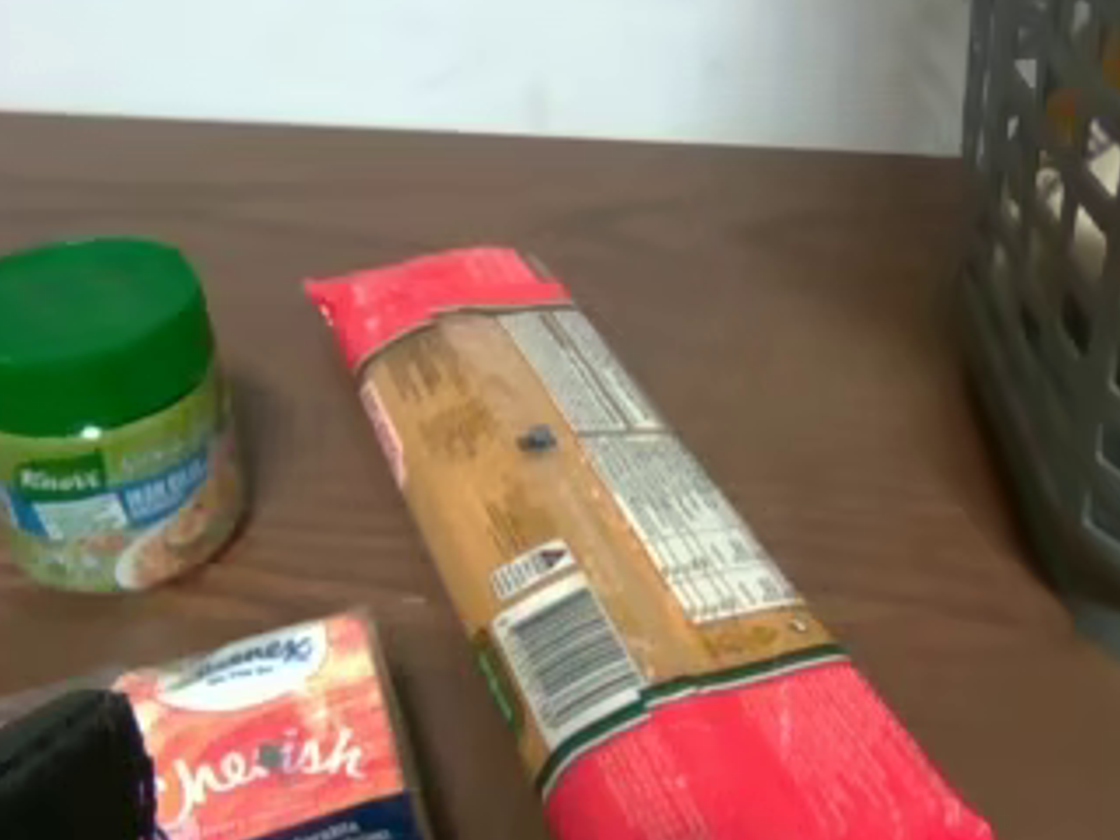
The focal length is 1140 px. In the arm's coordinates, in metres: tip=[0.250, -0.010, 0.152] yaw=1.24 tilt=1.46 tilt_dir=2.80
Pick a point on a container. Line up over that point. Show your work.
Container: pixel (71, 320)
Going straight down, the gripper lands: below the image
Error right in the image ≈ -0.154 m
Error up in the image ≈ 0.187 m
Image right, in the arm's axes = (cos(yaw), sin(yaw)) = (cos(1.24), sin(1.24)) = (0.325, 0.946)
Image up, in the arm's axes = (-sin(yaw), cos(yaw)) = (-0.946, 0.325)
Move = error right × image right + error up × image up = -0.154 × (0.325, 0.946) + 0.187 × (-0.946, 0.325) = (-0.227, -0.085) m
New position = tip + move = (0.250, -0.010) + (-0.227, -0.085) = (0.023, -0.095) m
Distance to move = √((-0.227)² + (-0.085)²) = 0.242 m
Lined up already (within 0.02 m)? 0.242 ≥ 0.02, so no
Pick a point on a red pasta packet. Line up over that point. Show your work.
Red pasta packet: pixel (764, 827)
Going straight down, the gripper lands: below the image
Error right in the image ≈ 0.025 m
Error up in the image ≈ 0.086 m
Image right, in the arm's axes = (cos(yaw), sin(yaw)) = (cos(1.24), sin(1.24)) = (0.325, 0.946)
Image up, in the arm's axes = (-sin(yaw), cos(yaw)) = (-0.946, 0.325)
Move = error right × image right + error up × image up = 0.025 × (0.325, 0.946) + 0.086 × (-0.946, 0.325) = (-0.073, 0.052) m
New position = tip + move = (0.250, -0.010) + (-0.073, 0.052) = (0.177, 0.042) m
Distance to move = √((-0.073)² + 0.052²) = 0.090 m
Lined up already (within 0.02 m)? 0.090 ≥ 0.02, so no
